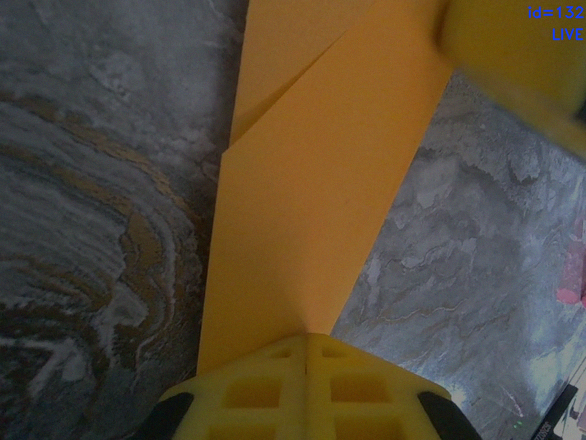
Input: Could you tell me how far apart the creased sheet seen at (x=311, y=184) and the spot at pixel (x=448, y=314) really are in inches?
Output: around 4.1 inches
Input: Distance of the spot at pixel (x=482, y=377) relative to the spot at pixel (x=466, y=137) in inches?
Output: around 5.7 inches
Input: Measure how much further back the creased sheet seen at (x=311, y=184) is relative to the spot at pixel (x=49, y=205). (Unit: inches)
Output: around 1.0 inches
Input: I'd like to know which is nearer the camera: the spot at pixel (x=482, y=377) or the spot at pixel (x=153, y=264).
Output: the spot at pixel (x=153, y=264)
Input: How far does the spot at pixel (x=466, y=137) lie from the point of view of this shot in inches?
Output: around 4.8 inches
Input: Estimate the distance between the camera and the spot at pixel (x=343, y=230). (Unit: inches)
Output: around 3.4 inches
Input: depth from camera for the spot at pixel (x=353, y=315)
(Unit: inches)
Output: around 4.1 inches
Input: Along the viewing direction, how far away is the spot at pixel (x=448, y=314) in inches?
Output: around 5.8 inches
